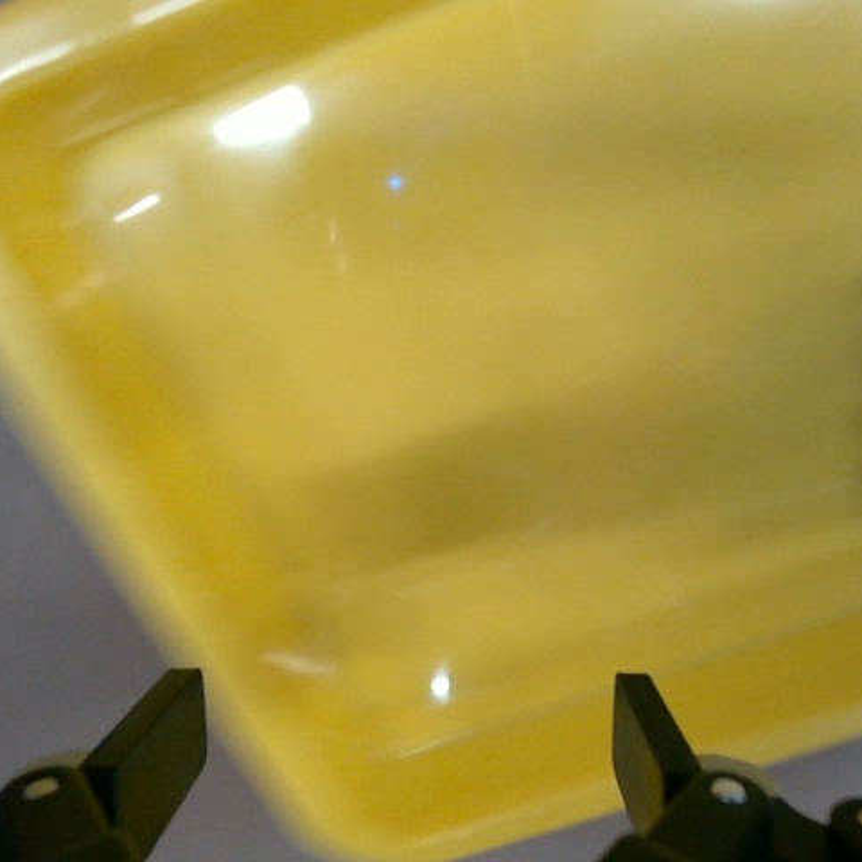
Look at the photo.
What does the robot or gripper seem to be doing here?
It seems to be moving over or reaching toward a shiny container, though the exact task isn't clear.
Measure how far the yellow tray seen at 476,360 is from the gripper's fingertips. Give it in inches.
3.5 inches
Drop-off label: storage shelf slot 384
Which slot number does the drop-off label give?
The label gives slot 384.
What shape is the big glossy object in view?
It looks rectangular with rounded corners, though part of it is out of frame.
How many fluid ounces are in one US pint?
16 fluid ounces
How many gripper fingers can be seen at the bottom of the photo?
Two fingers
